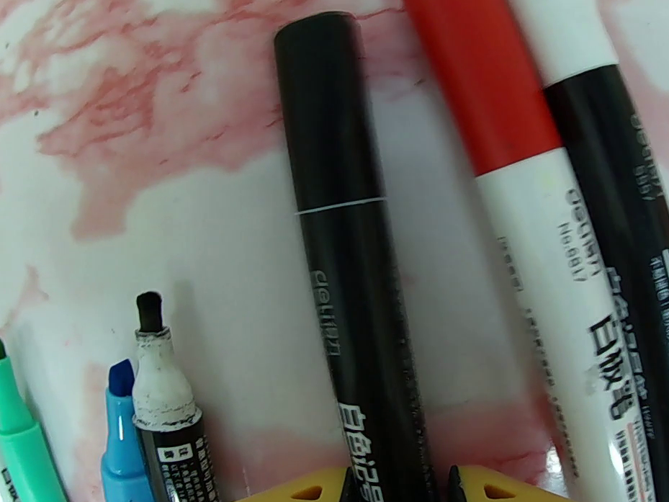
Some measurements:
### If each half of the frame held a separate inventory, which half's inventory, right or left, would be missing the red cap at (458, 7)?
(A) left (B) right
A

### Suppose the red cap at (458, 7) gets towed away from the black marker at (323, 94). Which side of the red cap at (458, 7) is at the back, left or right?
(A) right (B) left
B

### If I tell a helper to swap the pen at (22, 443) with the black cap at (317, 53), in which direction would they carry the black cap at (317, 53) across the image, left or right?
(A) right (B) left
B

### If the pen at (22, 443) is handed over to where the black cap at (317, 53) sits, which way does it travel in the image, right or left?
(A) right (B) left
A

